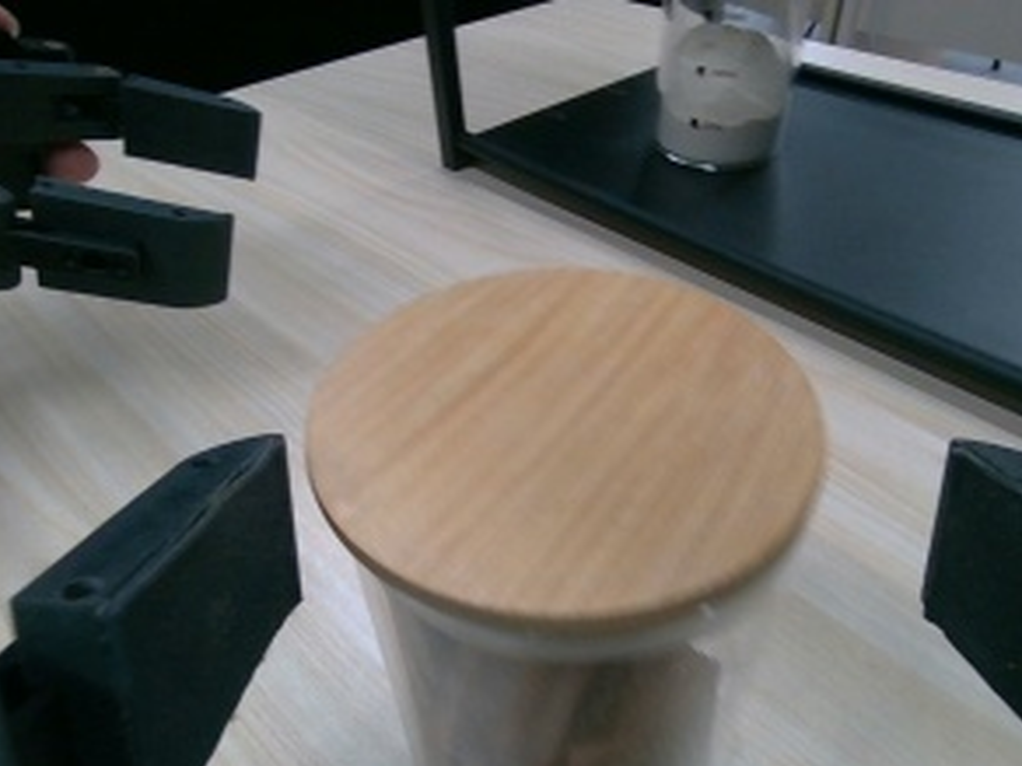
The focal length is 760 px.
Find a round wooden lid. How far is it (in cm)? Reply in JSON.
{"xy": [568, 428], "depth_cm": 9.8}
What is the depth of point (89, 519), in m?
0.205
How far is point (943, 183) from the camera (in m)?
0.323
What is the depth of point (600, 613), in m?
0.078
